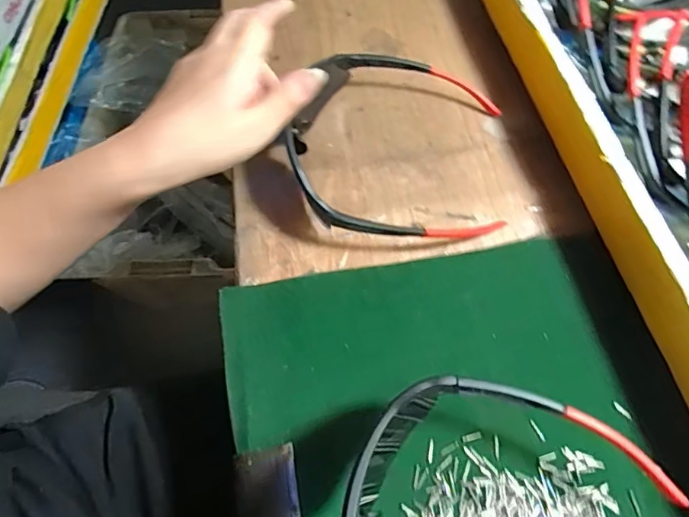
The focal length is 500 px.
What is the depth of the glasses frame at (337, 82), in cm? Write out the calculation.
Edges: (295, 118), (500, 116)
Actual size: about 16.0 cm
Size in the image = sqrt((500 - 295)^2 + (118 - 116)^2) = 205 px
Distance = focal length * actual size / size in the image = 500 * 16.0 / 205 = 39.0 cm
